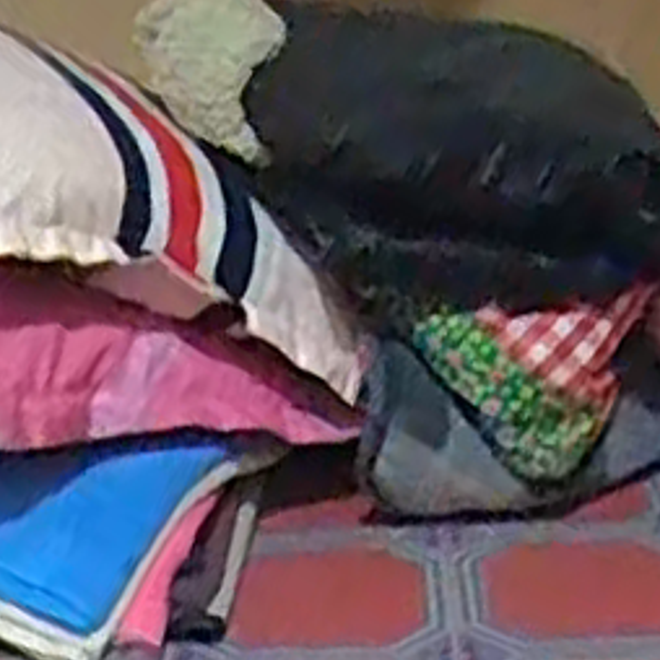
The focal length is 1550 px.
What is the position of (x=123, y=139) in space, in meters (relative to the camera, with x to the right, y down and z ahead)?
(-0.128, -0.118, 0.972)

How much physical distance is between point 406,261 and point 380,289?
29 mm

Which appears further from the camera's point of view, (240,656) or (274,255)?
(274,255)

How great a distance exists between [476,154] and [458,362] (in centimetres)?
14.7

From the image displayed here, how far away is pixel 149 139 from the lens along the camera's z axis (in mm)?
988

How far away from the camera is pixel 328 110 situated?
0.970 meters

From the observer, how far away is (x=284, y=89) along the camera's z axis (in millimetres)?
989

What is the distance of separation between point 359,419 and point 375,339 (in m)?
0.061

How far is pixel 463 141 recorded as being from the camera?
921 millimetres

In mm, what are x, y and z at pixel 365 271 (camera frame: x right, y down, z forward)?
(23, -37, 994)

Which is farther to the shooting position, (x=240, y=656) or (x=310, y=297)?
(x=310, y=297)

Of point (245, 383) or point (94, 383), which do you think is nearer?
point (94, 383)

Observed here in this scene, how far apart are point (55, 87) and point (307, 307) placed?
21.2 cm

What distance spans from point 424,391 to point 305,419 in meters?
0.083

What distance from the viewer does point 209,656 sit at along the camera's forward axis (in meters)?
0.901

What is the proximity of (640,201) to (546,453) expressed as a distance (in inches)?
7.73

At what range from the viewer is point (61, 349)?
90.3 cm

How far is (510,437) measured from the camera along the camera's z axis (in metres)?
1.023

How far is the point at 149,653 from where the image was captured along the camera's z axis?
0.902 meters

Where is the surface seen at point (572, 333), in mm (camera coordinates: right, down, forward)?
(157, 2, 995)

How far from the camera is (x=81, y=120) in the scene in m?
0.950
